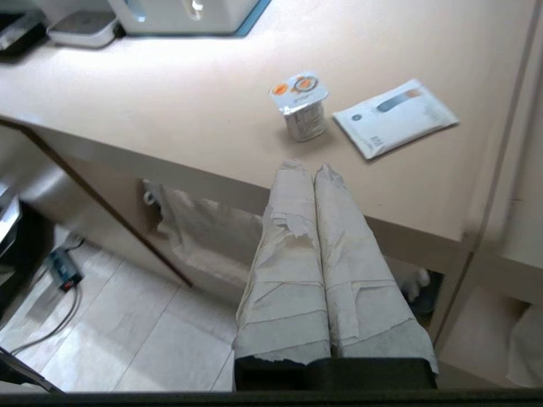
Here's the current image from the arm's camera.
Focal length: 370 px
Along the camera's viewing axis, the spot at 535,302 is 396 mm out.
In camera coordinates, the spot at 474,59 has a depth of 494 mm.
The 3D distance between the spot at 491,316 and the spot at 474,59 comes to 536 mm.
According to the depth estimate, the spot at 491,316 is 752 mm from the camera.
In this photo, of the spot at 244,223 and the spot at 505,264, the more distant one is the spot at 244,223.
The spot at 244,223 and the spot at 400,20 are 528 mm apart.
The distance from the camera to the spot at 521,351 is 685 mm.
